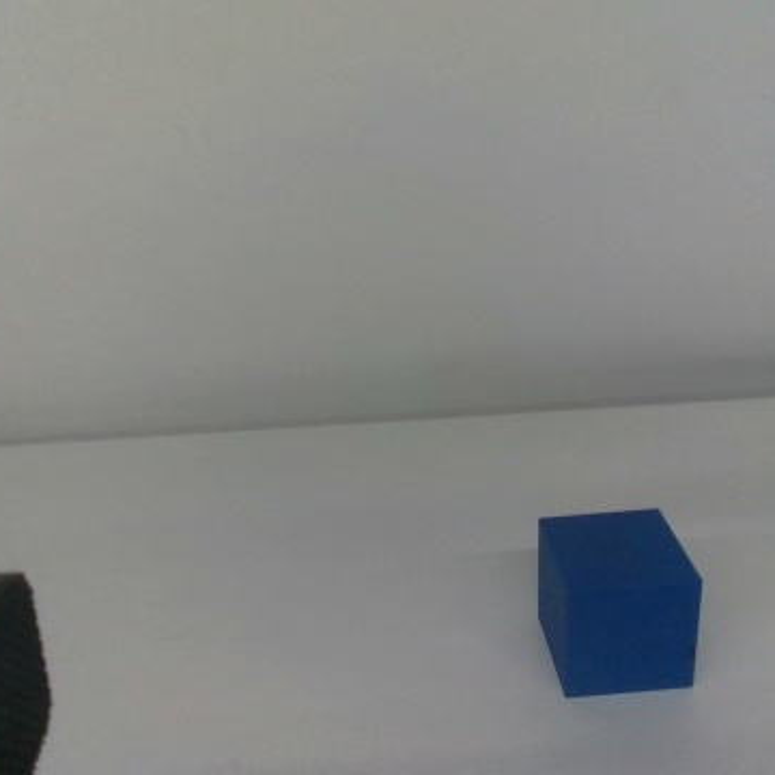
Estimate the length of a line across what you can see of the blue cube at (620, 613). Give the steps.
Actual span ≈ 6.8 cm
Endpoints: (612, 514), (627, 692)
Span in pixels = √((627 − 612)² + (692 − 514)²) = 179 px
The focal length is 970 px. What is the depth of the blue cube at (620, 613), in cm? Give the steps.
Distance = focal length × actual span / span in pixels = 970 × 6.8 / 179 = 36.8 cm
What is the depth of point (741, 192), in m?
0.593
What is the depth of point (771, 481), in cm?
51.1
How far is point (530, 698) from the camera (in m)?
0.378
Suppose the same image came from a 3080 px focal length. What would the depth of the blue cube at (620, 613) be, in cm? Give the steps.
Distance = focal length × actual span / span in pixels = 3080 × 6.8 / 179 = 117.0 cm
